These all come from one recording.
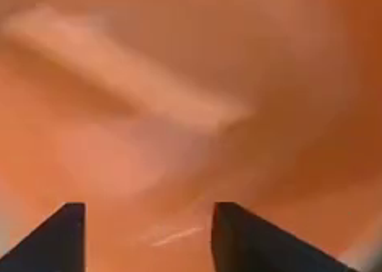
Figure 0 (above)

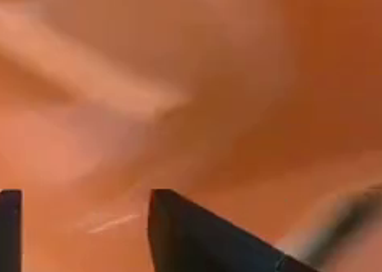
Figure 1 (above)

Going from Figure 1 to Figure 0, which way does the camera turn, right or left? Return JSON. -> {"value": "left"}
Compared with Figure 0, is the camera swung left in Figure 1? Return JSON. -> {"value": "no"}
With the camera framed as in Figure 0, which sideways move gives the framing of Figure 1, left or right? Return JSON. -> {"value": "right"}
